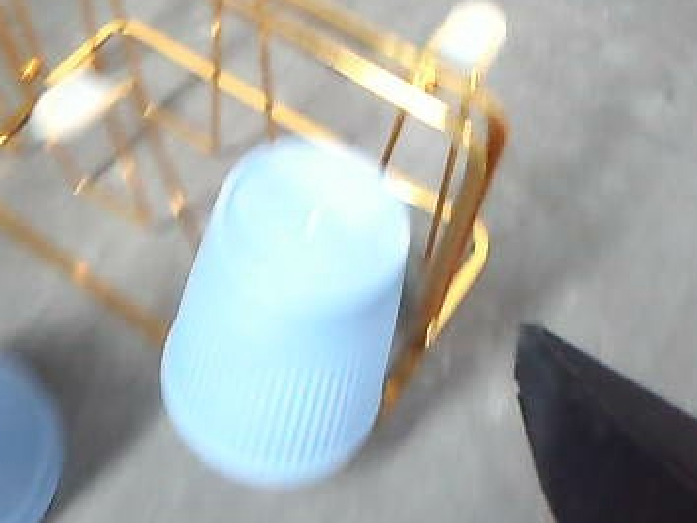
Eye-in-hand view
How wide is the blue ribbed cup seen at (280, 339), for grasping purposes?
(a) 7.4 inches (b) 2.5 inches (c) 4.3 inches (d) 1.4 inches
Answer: (b) 2.5 inches
